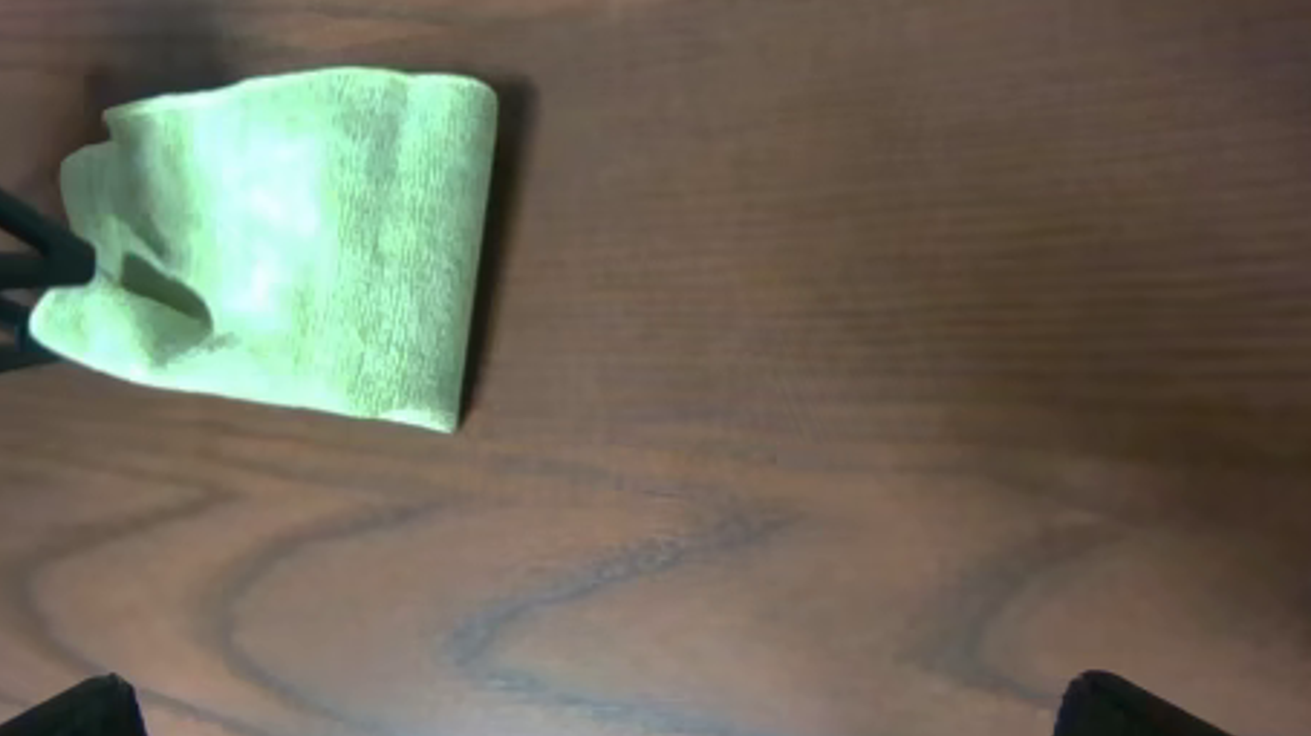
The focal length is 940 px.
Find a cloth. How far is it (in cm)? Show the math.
Location: (281, 194)
Edge pixels: (240, 395), (286, 75)
Span in the image = sqrt((286 - 240)^2 + (395 - 75)^2) = 323 px
True span: about 10.6 cm
Distance from the camera = focal length * true span / span in the image = 940 * 10.6 / 323 = 30.8 cm
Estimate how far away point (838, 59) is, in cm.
29.5
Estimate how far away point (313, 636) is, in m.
0.304
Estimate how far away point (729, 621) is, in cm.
26.2
